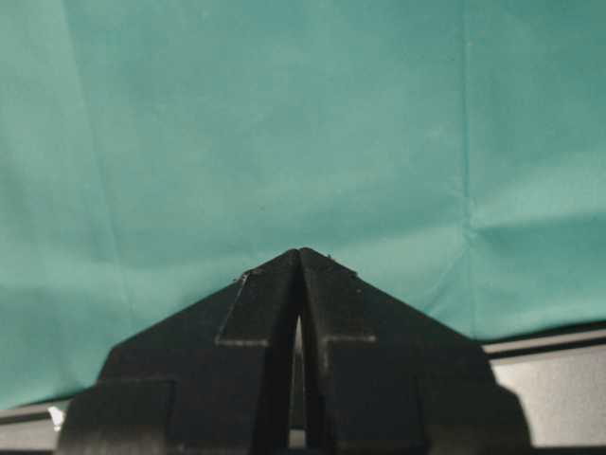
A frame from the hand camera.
**Question:** How far is pixel [175, 55] from pixel [178, 190]? Answer in metres. Leave out the unit.
**Answer:** 0.081

**Question:** Quick one: depth of pixel [175, 55]? Answer in metres. Leave out the unit.
**Answer:** 0.358

**Question:** What's the distance to pixel [192, 257] from the camera position? Answer in metres. Leave out the unit.
**Answer:** 0.398

